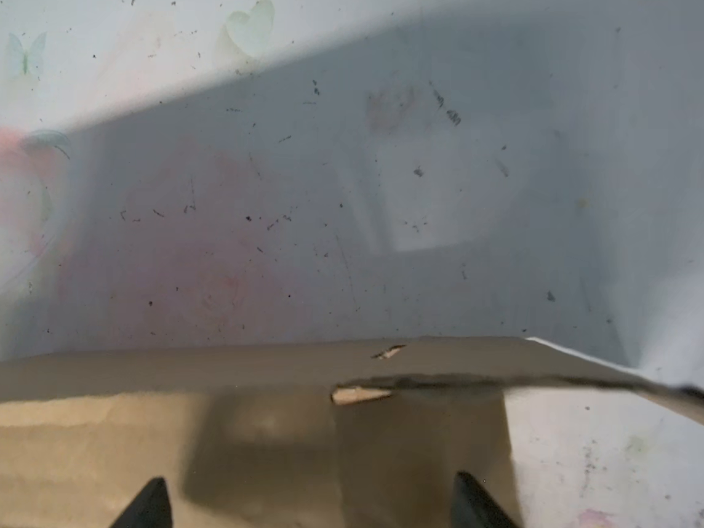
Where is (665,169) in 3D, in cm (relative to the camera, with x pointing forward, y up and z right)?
(21.6, 4.2, 14.6)

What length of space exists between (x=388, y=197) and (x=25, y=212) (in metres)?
0.289

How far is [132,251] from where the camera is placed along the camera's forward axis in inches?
11.18

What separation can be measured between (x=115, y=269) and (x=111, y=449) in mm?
218

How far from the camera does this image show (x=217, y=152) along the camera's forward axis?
0.266m

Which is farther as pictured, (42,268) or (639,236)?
(42,268)

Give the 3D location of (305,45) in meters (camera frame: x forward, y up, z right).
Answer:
(0.250, 0.124, -0.029)

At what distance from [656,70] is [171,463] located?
0.257 meters

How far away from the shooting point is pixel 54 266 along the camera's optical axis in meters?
0.301

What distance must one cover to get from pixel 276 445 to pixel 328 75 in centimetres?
21.0

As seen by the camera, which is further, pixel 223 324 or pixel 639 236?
pixel 223 324

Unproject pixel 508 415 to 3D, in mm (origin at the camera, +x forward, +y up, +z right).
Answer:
(236, -76, 82)

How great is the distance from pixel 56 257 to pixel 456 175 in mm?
297

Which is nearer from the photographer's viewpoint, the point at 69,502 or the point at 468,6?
the point at 69,502

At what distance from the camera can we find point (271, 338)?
0.263 metres

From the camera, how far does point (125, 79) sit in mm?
278

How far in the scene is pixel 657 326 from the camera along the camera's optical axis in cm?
22.0

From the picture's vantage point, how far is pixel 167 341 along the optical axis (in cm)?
28.1

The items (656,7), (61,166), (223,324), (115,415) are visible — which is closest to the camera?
(115,415)

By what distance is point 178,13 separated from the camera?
10.51 inches

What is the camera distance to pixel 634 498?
8.87 inches

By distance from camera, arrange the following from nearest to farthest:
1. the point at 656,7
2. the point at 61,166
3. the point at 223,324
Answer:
the point at 656,7 < the point at 223,324 < the point at 61,166

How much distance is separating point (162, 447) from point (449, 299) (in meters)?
0.173
